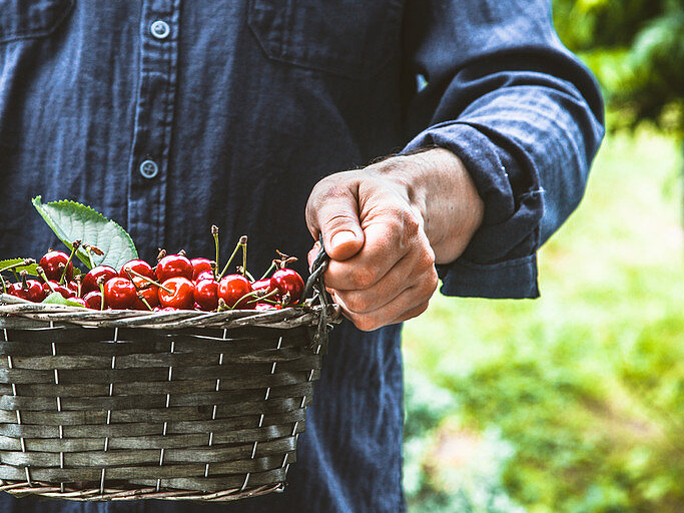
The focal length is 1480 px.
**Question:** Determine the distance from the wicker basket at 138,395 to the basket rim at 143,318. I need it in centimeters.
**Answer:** Roughly 6.3 cm in a straight line.

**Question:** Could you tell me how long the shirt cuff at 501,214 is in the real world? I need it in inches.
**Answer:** around 5.0 in

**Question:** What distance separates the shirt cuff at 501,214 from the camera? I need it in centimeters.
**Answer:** Around 106.5 cm.

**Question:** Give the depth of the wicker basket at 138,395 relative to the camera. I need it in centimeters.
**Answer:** The camera is 93.8 cm from the wicker basket at 138,395.

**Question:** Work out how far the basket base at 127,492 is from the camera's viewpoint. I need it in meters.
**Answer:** Estimated at 0.952 m.

